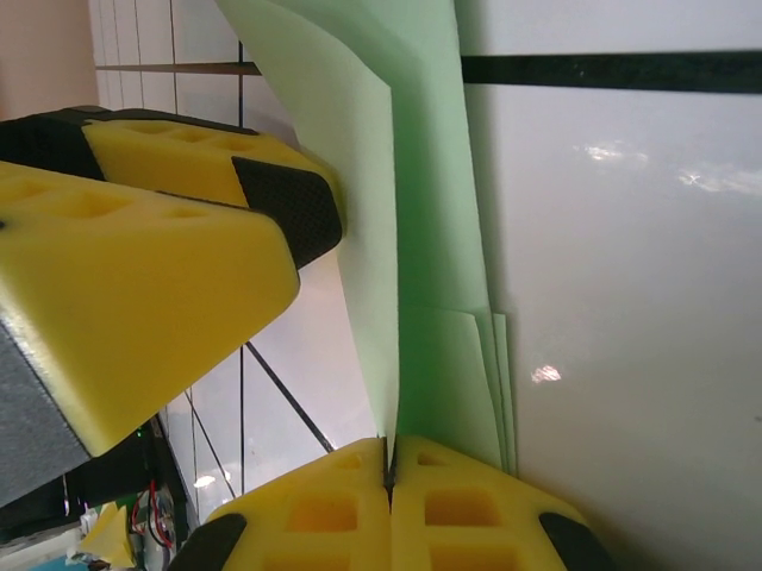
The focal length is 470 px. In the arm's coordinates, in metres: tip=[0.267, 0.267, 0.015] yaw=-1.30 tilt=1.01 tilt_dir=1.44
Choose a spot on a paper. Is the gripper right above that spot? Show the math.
Paper: at (337, 104)
Spot straight below the gripper: (422, 452)
Offset right in the image: about -0.013 m
Offset up in the image: about 0.071 m
Image right, in the arm's axes = (cos(yaw), sin(yaw)) = (cos(-1.30), sin(-1.30)) = (0.267, -0.964)
Image up, in the arm's axes = (-sin(yaw), cos(yaw)) = (0.964, 0.267)
Move = offset right * image right + offset up * image up = -0.013 * (0.267, -0.964) + 0.071 * (0.964, 0.267) = (0.065, 0.031) m
Target = tip + move = (0.267, 0.267) + (0.065, 0.031) = (0.332, 0.298) m
Distance to move = sqrt(0.065^2 + 0.031^2) = 0.072 m
Lined up (within 0.02 m)? 0.072 >= 0.02, so no
